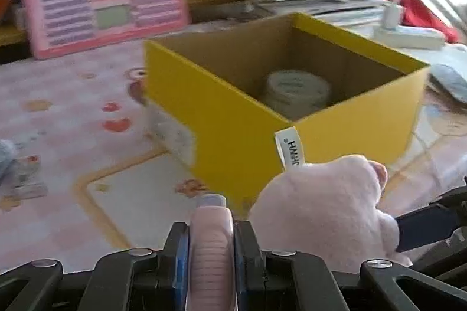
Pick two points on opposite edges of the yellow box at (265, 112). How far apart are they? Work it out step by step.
Physical span ≈ 30.7 cm
Endpoints: (153, 132), (425, 84)
Span in the image = √((425 − 153)² + (132 − 84)²) = 276 px
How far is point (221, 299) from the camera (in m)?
0.109
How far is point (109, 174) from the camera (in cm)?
44.7
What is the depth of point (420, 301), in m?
0.079
